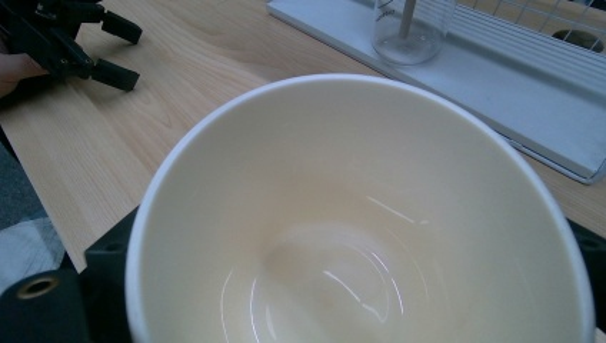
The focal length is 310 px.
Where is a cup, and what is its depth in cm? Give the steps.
Position in the image: (410, 20)
Opposite edges: (373, 32), (446, 32)
Size in pixels = 446 − 373 = 73 px
Real size ≈ 6.8 cm
Depth = focal length × real size / size in pixels = 310 × 6.8 / 73 = 28.9 cm
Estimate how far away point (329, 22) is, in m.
0.370
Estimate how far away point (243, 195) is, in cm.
10.2
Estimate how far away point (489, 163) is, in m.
0.083
